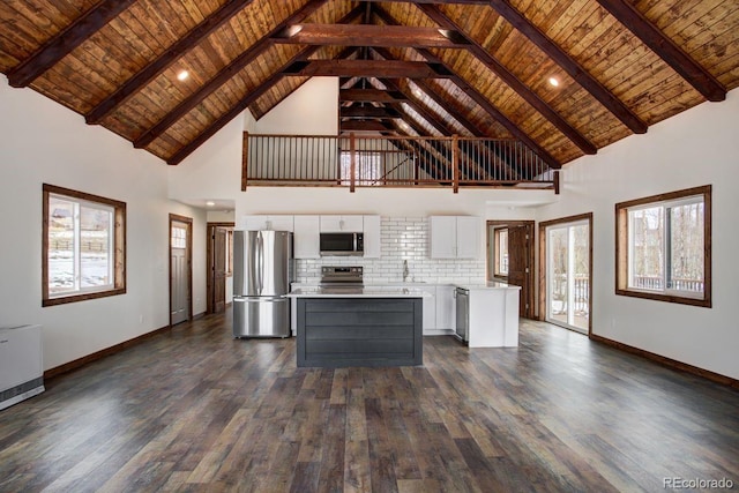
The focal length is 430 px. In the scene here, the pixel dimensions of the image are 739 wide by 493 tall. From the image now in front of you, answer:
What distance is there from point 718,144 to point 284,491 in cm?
521

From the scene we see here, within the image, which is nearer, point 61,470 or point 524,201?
point 61,470

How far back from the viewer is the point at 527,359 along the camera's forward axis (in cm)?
535

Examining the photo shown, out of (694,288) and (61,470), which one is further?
(694,288)

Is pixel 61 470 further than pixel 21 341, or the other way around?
pixel 21 341

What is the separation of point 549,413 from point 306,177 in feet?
20.4

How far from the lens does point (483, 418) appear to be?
343 centimetres

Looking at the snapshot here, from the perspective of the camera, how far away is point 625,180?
5902mm

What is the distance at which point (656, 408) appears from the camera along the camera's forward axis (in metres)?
3.65

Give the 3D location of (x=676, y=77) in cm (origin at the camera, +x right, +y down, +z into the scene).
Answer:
(329, -181, 459)

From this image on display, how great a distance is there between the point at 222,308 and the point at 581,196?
311 inches

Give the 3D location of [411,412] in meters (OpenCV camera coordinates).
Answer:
(0.35, 1.38, 3.55)

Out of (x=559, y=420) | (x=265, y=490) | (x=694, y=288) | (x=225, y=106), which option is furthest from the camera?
(x=225, y=106)

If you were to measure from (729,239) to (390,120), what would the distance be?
892 cm

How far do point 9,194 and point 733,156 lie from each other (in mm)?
7045

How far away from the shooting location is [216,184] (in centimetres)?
723

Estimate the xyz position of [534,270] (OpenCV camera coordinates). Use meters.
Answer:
(3.31, 0.49, 8.59)

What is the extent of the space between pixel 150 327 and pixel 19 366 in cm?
311

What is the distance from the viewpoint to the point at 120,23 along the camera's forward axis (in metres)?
4.27

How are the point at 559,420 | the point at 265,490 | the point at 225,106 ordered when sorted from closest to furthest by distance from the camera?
the point at 265,490 < the point at 559,420 < the point at 225,106

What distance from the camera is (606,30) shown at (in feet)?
15.2

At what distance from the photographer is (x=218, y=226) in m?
9.28

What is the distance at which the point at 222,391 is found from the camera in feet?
13.4
